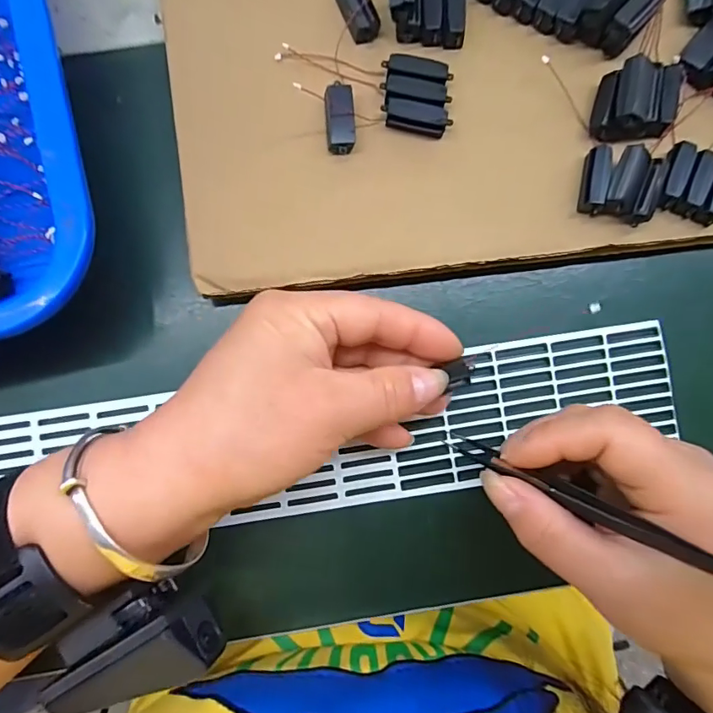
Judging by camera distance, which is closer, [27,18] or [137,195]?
[27,18]

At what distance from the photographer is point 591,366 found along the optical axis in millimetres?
240

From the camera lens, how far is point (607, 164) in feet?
0.715

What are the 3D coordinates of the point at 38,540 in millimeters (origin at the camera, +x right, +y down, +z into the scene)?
(-103, 60, 149)

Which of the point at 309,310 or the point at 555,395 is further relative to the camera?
the point at 555,395

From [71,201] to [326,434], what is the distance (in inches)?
5.22

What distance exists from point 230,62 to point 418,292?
0.139m

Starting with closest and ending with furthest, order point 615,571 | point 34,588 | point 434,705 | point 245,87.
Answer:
point 34,588
point 615,571
point 434,705
point 245,87

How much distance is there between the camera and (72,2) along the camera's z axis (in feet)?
0.781

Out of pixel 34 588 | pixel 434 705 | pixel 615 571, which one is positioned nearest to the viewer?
pixel 34 588

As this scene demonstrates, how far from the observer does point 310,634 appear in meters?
0.252

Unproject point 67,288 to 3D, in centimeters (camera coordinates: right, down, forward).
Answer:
(-11.3, -2.7, 18.2)

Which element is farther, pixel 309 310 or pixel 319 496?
pixel 319 496

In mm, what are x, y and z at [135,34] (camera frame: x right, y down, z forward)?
(-111, -161, 238)

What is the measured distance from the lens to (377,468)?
231 mm

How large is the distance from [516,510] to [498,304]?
0.102 meters

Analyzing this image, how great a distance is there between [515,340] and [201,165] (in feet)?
0.561

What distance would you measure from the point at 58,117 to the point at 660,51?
0.271 meters

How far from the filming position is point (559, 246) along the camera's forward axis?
0.227 m

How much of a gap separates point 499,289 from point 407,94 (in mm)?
99

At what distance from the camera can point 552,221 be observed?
22.8 cm

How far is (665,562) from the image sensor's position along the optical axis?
160 mm

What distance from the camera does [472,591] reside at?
235 millimetres
